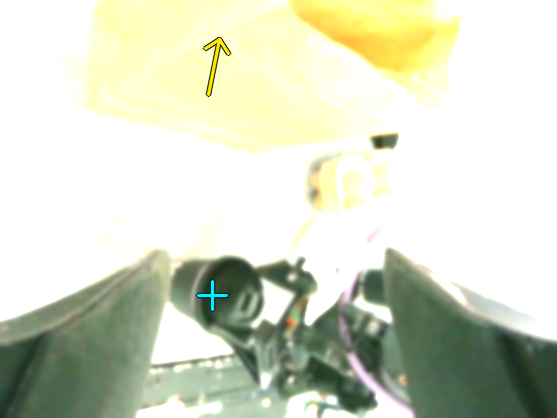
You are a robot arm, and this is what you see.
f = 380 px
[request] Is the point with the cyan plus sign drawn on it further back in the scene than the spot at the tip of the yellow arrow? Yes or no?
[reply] Yes
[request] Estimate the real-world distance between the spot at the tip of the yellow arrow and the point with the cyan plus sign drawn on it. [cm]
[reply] Approximately 24.8 centimeters
